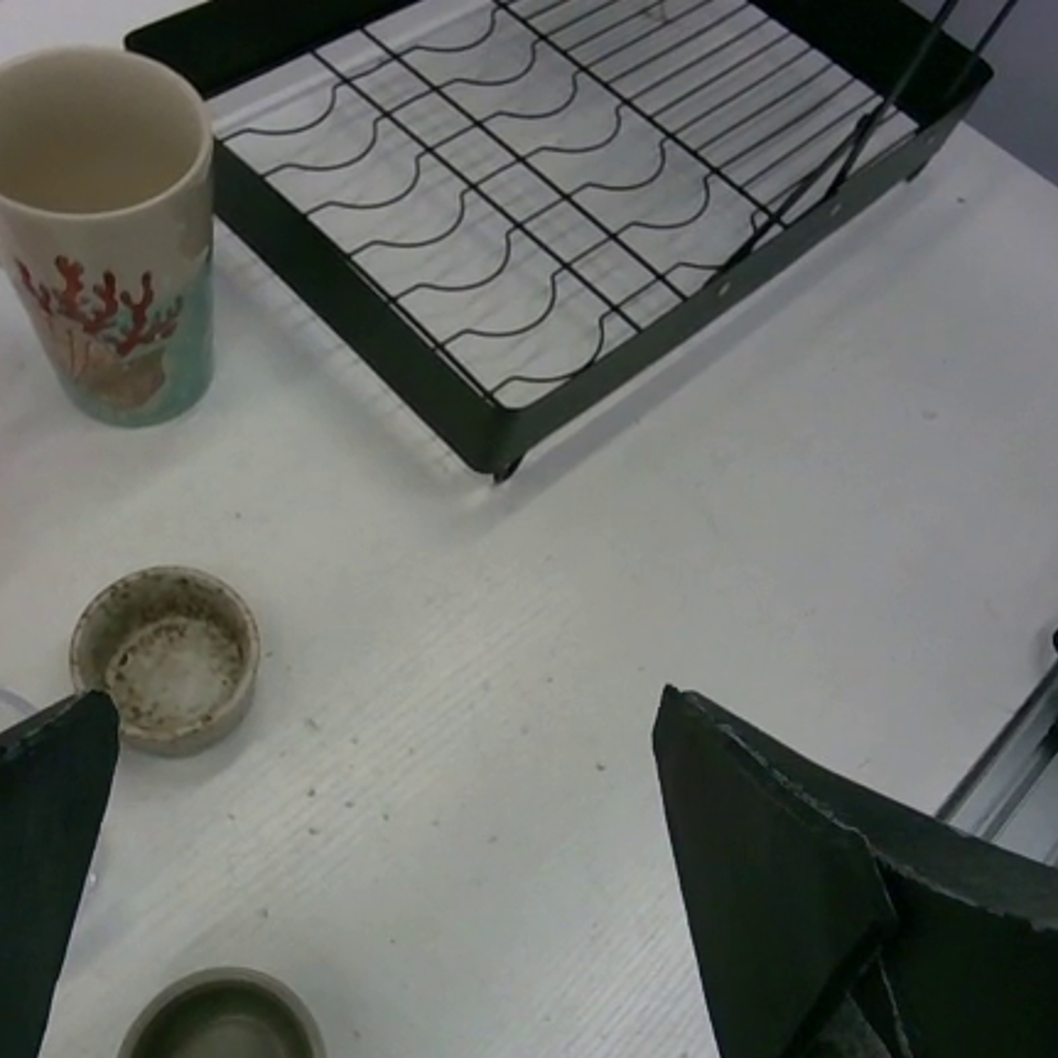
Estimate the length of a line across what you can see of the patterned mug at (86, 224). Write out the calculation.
Physical size ≈ 9.7 cm
Edges: (10, 282), (210, 131)
Size in pixels = √((210 - 10)² + (282 - 131)²) = 251 px
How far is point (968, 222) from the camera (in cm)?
58.5
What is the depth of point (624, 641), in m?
0.436
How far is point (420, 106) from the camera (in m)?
0.545
